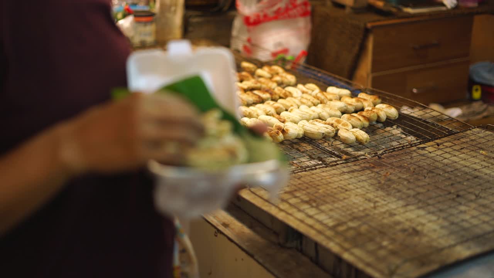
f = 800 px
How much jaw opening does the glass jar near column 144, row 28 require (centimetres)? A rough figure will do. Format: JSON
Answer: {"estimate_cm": 7}
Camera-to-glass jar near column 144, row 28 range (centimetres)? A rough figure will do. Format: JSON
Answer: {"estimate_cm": 251}
